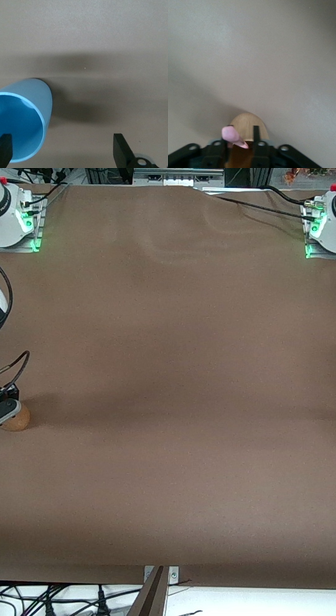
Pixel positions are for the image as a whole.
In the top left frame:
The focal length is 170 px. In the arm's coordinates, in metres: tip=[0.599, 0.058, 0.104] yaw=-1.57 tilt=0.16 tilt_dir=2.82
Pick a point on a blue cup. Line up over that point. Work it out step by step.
Blue cup: at (10, 126)
Where the gripper would land: (71, 93)
Offset right in the image ~ -0.083 m
Offset up in the image ~ -0.029 m
Image right, in the arm's axes = (cos(yaw), sin(yaw)) = (cos(-1.57), sin(-1.57)) = (0.001, -1.000)
Image up, in the arm's axes = (-sin(yaw), cos(yaw)) = (1.000, 0.001)
Move = offset right * image right + offset up * image up = -0.083 * (0.001, -1.000) + (-0.029) * (1.000, 0.001) = (-0.029, 0.083) m
Goal = tip + move = (0.599, 0.058) + (-0.029, 0.083) = (0.570, 0.141) m
Distance to move = sqrt((-0.029)**2 + 0.083**2) = 0.088 m
Already lined up (within 0.02 m)? 0.088 >= 0.02, so no
